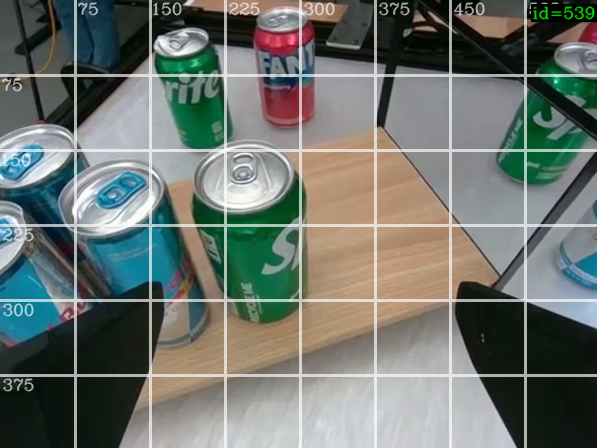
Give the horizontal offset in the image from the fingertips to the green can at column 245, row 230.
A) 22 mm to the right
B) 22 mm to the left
B
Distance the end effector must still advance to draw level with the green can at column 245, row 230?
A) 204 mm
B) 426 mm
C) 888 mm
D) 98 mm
D
